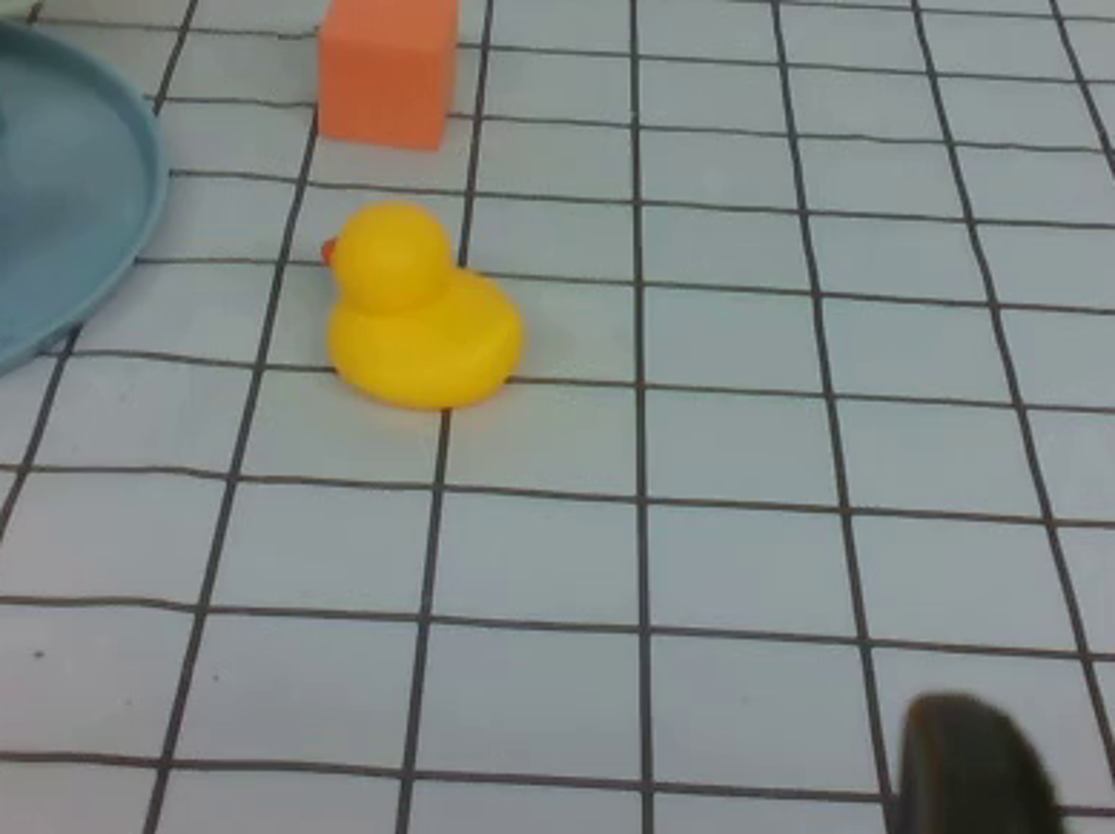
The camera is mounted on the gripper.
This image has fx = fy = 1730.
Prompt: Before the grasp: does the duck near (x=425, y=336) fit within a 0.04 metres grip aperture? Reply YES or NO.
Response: NO.

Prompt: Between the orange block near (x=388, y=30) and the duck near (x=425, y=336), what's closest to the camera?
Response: duck

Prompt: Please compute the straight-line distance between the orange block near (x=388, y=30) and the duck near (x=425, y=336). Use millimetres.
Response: 127

